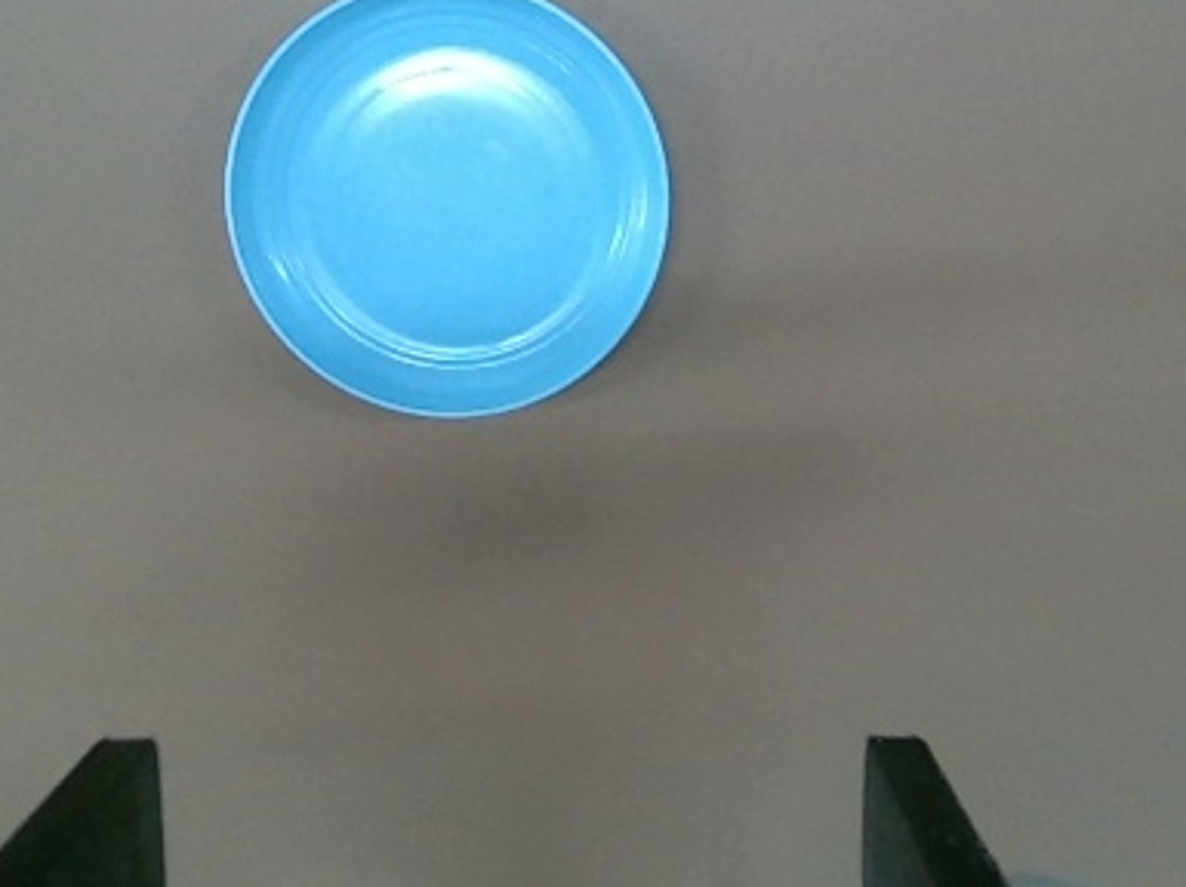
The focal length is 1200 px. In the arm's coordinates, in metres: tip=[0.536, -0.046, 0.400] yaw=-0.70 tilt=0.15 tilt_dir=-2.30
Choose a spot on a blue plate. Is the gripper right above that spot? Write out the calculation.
Blue plate: pixel (448, 189)
Going straight down, the gripper lands at: (571, 243)
Offset right in the image ≈ -0.056 m
Offset up in the image ≈ 0.026 m
Image right, in the arm's axes = (cos(yaw), sin(yaw)) = (cos(-0.70), sin(-0.70)) = (0.765, -0.644)
Image up, in the arm's axes = (-sin(yaw), cos(yaw)) = (0.644, 0.765)
Move = offset right × image right + offset up × image up = -0.056 × (0.765, -0.644) + 0.026 × (0.644, 0.765) = (-0.026, 0.056) m
Target = tip + move = (0.536, -0.046) + (-0.026, 0.056) = (0.510, 0.010) m
Distance to move = √((-0.026)² + 0.056²) = 0.062 m
Lined up (within 0.02 m)? 0.062 ≥ 0.02, so no
